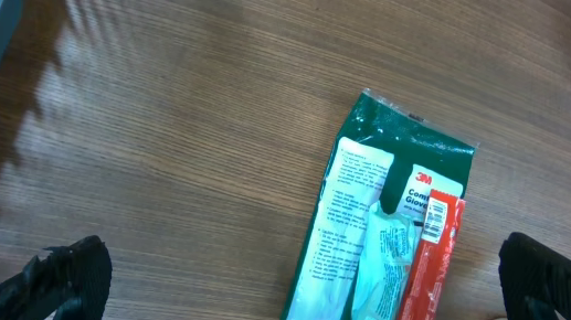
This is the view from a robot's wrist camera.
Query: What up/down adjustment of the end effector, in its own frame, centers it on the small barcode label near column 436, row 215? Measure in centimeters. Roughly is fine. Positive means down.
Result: +11
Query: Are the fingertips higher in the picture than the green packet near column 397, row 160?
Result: no
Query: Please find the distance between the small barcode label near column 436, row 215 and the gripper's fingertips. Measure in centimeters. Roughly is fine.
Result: 21
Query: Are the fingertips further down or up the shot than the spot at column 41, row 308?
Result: up
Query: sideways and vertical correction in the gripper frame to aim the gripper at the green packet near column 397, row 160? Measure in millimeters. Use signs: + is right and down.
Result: [+73, +90]
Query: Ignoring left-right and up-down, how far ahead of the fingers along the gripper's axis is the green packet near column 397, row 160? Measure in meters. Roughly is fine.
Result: 0.20
